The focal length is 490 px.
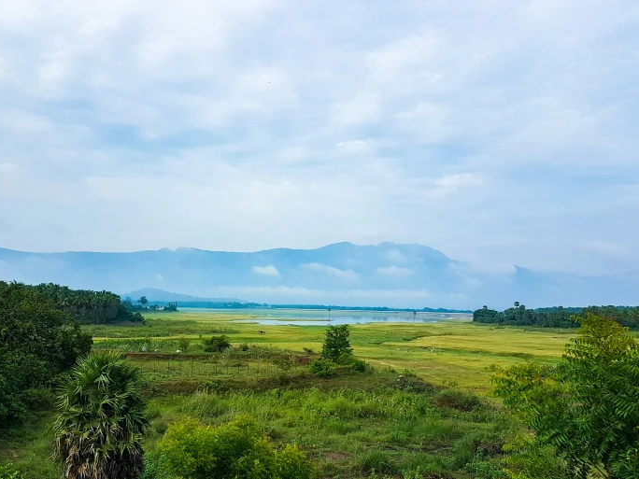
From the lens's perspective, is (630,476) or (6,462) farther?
(6,462)

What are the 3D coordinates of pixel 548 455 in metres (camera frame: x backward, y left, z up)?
(-12.75, -5.88, -5.54)

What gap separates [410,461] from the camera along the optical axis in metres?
18.4

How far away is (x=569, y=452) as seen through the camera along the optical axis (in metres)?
8.05

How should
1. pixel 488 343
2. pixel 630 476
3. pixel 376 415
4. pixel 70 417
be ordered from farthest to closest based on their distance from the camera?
pixel 488 343 → pixel 376 415 → pixel 70 417 → pixel 630 476

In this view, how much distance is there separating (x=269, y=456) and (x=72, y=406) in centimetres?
518

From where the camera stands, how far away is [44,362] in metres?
27.6

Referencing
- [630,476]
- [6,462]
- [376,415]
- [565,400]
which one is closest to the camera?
[630,476]

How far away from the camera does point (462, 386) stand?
128 feet

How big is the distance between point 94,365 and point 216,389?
18500mm

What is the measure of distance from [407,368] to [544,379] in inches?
1577

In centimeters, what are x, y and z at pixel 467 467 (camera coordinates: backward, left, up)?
(-1806, -540, -835)

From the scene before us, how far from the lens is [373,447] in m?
20.0

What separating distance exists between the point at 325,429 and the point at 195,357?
2560 centimetres

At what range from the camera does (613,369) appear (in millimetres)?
7765

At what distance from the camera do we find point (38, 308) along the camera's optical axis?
31351mm

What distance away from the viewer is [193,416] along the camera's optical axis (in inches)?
922

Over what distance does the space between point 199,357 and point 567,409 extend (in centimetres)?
4083

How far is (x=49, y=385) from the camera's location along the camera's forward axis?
2775cm

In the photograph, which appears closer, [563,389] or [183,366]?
[563,389]

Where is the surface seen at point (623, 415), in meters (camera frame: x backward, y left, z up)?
(-7.01, -4.26, -2.47)

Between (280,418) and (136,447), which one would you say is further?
(280,418)

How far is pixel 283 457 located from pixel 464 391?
88.7ft
